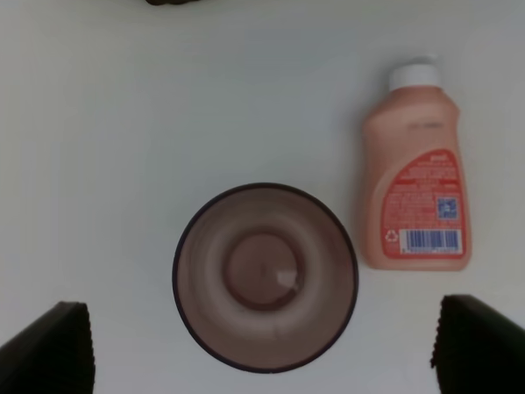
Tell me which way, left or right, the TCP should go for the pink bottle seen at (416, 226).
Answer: Right.
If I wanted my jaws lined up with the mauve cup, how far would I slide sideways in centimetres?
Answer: 0.7 centimeters to the right.
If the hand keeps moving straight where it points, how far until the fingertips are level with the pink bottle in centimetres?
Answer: About 13.2 centimeters.
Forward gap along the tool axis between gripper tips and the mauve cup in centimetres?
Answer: About 15.1 centimeters.
